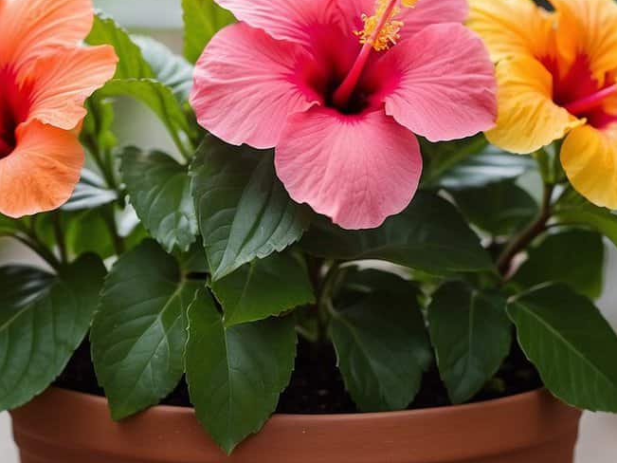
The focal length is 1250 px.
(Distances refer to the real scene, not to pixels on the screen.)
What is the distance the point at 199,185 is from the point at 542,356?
214mm

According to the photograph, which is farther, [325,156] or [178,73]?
[178,73]

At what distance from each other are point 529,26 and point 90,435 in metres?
0.34

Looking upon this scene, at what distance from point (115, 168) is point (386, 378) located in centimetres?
28

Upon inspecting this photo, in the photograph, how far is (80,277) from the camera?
724mm

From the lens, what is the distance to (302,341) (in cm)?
77

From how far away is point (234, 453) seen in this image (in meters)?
0.64

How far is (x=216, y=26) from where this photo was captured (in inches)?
29.4

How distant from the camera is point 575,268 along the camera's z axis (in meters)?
0.81

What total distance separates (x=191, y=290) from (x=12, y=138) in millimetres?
143

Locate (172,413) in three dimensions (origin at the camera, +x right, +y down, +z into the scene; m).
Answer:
(-0.07, 0.10, 0.65)

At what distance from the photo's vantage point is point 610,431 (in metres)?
2.59

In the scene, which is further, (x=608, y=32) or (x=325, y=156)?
(x=608, y=32)

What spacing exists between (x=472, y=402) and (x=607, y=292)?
268 centimetres

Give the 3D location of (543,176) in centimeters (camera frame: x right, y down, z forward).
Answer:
(14, -3, 75)

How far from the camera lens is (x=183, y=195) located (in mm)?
691

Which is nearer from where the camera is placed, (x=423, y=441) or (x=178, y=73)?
(x=423, y=441)

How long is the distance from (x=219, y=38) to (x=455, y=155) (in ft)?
0.66

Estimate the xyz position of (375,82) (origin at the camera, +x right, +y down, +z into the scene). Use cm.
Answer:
(4, -8, 69)

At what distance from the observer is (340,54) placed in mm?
700

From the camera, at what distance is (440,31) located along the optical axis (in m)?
0.67
